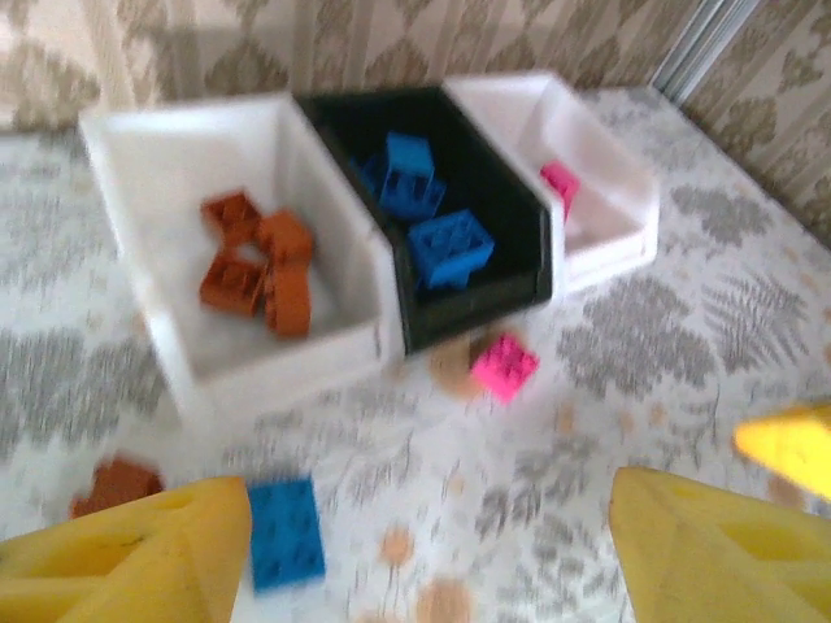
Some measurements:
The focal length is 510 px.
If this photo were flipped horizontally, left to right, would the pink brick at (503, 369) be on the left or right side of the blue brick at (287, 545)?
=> Left.
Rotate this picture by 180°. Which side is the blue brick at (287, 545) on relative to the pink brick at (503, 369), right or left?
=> Right.
